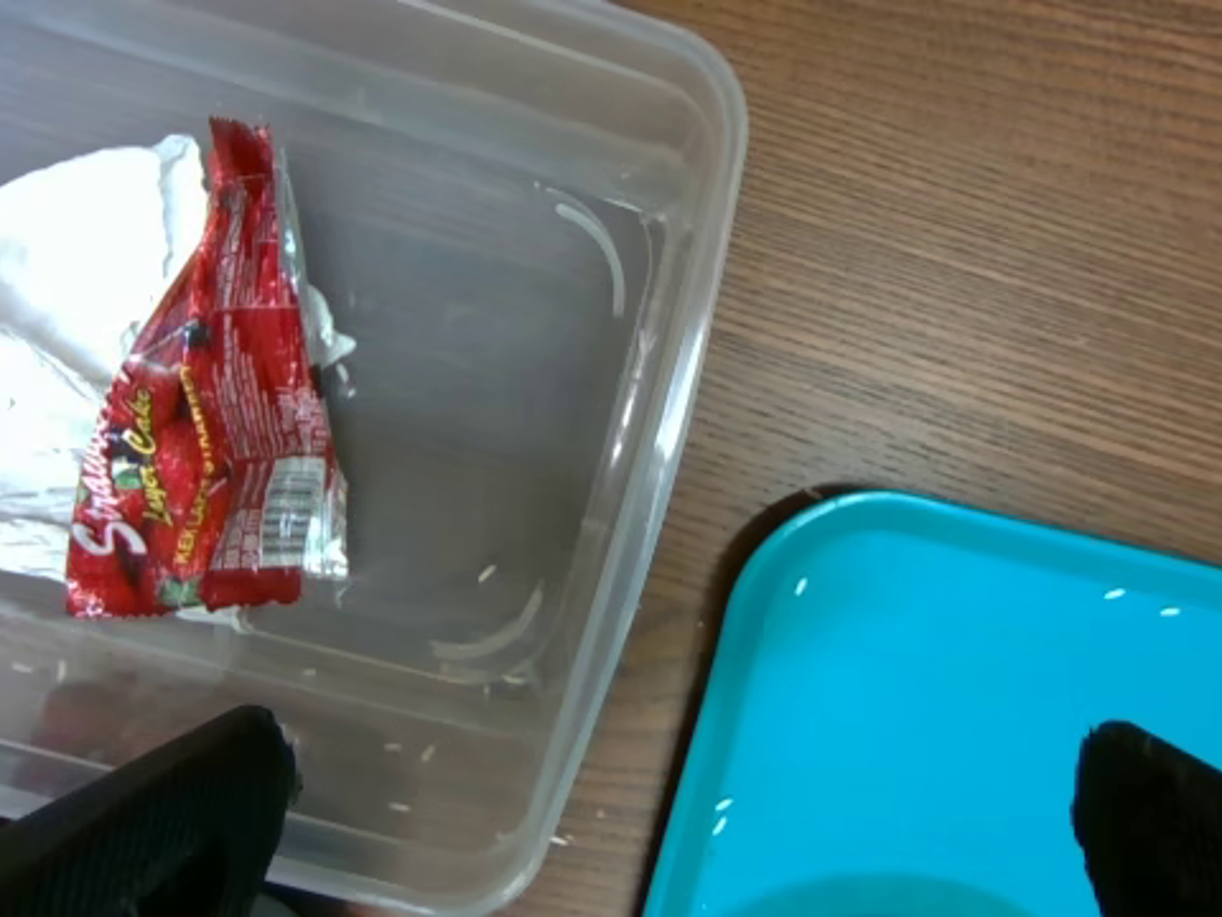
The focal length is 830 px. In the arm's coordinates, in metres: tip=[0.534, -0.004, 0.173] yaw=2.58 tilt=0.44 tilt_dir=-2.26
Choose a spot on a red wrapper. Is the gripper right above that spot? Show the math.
Red wrapper: pixel (210, 495)
Spot straight below the gripper: (649, 555)
Offset right in the image ≈ -0.120 m
Offset up in the image ≈ 0.020 m
Image right, in the arm's axes = (cos(yaw), sin(yaw)) = (cos(2.58), sin(2.58)) = (-0.846, 0.533)
Image up, in the arm's axes = (-sin(yaw), cos(yaw)) = (-0.533, -0.846)
Move = offset right × image right + offset up × image up = -0.120 × (-0.846, 0.533) + 0.020 × (-0.533, -0.846) = (0.091, -0.081) m
Goal = tip + move = (0.534, -0.004) + (0.091, -0.081) = (0.625, -0.085) m
Length of the move = √(0.091² + (-0.081)²) = 0.122 m
Lined up (within 0.02 m)? 0.122 ≥ 0.02, so no
